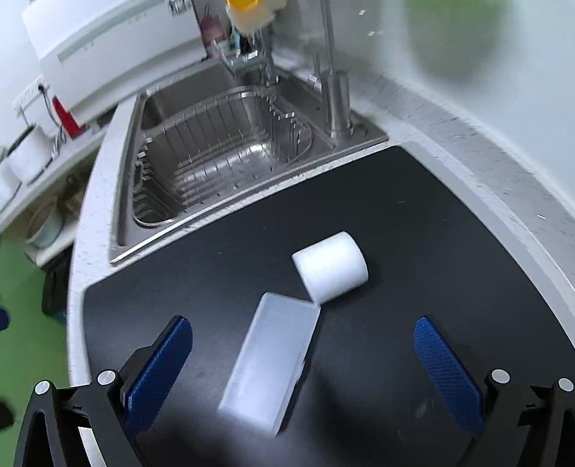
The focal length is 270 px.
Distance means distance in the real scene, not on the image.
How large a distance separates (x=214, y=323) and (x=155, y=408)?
155 mm

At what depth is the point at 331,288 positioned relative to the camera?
7.61 inches

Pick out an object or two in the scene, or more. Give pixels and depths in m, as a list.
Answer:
- foam roll (331,266): 0.189 m
- plastic case (271,360): 0.186 m

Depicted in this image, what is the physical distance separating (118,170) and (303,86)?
39.3 centimetres

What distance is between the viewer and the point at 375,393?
16.3 cm

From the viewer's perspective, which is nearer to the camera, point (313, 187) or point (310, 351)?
point (310, 351)

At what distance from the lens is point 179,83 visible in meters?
0.758

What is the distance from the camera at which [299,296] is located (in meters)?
0.222

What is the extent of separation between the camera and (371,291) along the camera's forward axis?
0.212 m

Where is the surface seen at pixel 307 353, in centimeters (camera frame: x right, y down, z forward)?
(1.4, 9.2, 19.1)

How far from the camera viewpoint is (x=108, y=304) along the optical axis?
253mm

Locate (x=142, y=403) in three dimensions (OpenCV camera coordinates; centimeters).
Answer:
(-4.5, 5.1, 6.2)

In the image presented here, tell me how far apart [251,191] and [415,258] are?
191 mm

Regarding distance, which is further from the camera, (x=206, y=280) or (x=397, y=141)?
(x=397, y=141)

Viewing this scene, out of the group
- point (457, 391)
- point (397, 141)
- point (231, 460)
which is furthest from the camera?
point (397, 141)

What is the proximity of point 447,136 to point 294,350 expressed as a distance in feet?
0.984

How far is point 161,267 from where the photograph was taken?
0.269 metres

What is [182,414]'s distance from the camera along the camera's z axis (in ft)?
0.570
